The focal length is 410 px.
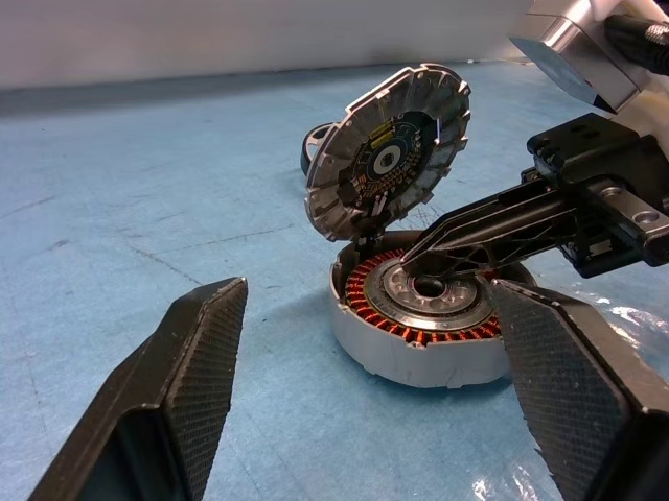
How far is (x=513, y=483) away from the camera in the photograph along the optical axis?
15.7 cm

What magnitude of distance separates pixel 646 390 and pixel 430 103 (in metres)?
0.133

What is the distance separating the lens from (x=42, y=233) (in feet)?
0.921

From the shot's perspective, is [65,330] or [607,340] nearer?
[607,340]

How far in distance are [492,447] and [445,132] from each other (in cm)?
13.6

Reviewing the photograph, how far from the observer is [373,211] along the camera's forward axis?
0.667 ft

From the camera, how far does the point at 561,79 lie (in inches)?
6.11

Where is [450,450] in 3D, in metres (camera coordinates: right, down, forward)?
(0.047, 0.080, 0.167)

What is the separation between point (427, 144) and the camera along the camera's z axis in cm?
18.5

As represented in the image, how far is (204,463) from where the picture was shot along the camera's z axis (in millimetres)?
75

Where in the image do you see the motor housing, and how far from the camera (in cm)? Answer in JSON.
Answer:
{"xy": [424, 328], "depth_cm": 17.3}

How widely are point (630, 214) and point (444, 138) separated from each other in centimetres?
8.1

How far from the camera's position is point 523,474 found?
160mm

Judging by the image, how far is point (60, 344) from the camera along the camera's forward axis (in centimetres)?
20.1

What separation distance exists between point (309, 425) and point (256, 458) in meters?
0.025

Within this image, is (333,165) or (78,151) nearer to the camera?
(333,165)

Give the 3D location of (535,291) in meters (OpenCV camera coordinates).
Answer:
(0.044, 0.008, 0.091)

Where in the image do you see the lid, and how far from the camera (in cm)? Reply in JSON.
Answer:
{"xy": [389, 154], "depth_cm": 17.9}

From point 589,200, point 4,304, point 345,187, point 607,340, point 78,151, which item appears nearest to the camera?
point 607,340
